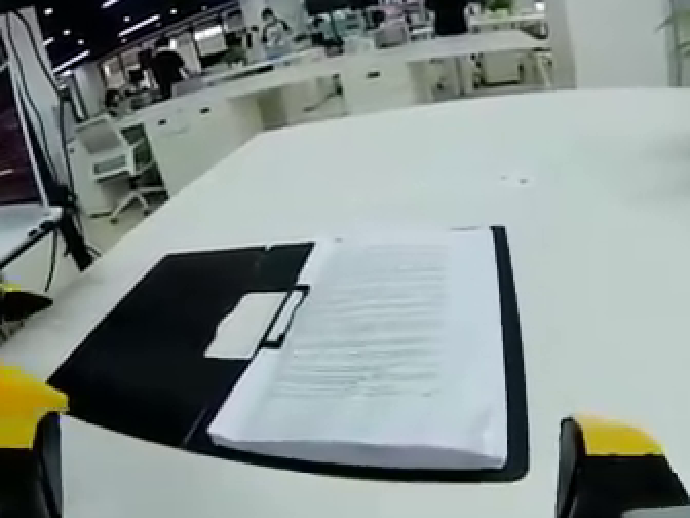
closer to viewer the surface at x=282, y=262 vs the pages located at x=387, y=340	The pages located at x=387, y=340
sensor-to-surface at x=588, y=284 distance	0.365 meters
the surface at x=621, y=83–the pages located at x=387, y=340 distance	2.810 meters
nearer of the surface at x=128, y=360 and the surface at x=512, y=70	The surface at x=128, y=360
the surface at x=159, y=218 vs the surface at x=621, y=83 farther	The surface at x=621, y=83
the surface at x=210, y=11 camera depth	5.320 meters
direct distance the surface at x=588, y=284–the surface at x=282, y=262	0.353 meters
